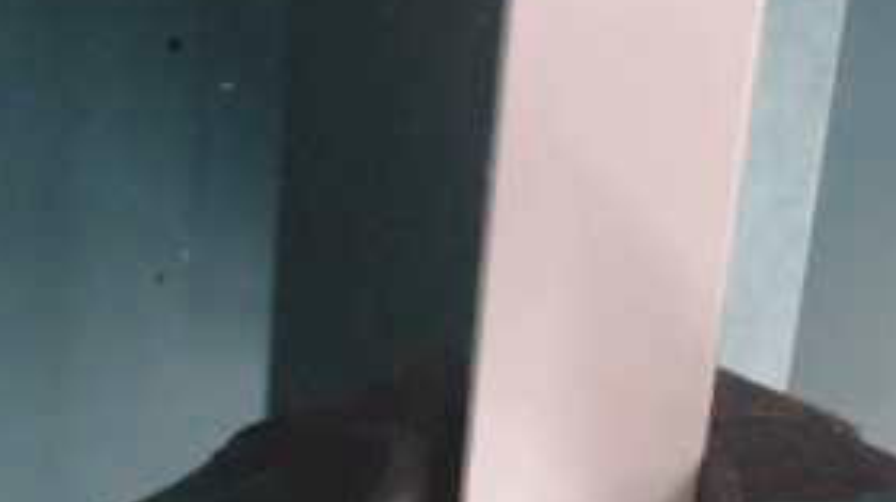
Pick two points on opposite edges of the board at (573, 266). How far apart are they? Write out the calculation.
Real size ≈ 1.5 cm
Edges: (484, 258), (729, 280)
Size in pixels = √((729 − 484)² + (280 − 258)²) = 246 px
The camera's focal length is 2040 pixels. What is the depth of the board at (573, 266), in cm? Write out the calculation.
Distance from the camera = focal length × real size ÷ size in pixels = 2040 × 1.5 ÷ 246 = 12.4 cm
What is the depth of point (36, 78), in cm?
16.5
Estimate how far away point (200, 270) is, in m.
0.17
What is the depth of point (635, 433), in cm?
12.5
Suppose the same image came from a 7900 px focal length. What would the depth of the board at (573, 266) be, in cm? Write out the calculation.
Distance from the camera = focal length × real size ÷ size in pixels = 7900 × 1.5 ÷ 246 = 48.2 cm
